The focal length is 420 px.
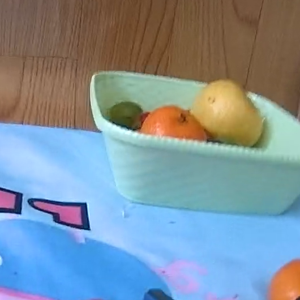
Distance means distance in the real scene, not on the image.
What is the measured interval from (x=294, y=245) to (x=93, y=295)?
5.62 inches

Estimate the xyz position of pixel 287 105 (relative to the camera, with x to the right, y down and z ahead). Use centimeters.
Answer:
(15.5, -5.2, 45.7)

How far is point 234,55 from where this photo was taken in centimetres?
42.5

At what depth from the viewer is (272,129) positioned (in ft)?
1.230

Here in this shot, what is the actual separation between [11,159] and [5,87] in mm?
118

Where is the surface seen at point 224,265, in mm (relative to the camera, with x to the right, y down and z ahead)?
(43, 64, 232)

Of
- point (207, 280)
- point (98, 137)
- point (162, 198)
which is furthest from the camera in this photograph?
point (98, 137)

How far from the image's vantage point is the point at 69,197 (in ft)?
0.871

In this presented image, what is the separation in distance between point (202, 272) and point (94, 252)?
0.198 feet

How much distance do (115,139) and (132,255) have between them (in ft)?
0.230

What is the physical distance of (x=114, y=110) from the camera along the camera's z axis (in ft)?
1.234

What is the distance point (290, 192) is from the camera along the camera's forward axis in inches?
11.23

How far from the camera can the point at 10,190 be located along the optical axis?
10.16 inches

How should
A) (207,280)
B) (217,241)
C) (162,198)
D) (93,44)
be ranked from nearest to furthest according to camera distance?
(207,280), (217,241), (162,198), (93,44)

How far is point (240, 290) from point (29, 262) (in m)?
0.113

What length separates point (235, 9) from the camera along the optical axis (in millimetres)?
400

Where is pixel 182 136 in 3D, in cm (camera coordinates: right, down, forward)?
(2.0, -0.8, 25.6)

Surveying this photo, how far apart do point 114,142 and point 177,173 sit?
0.142 feet

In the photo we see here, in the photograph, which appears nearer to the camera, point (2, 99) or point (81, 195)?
point (81, 195)

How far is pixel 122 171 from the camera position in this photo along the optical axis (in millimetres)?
265

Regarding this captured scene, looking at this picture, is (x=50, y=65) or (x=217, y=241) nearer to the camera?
(x=217, y=241)

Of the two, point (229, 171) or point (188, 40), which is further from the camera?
point (188, 40)

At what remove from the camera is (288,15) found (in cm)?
41.1
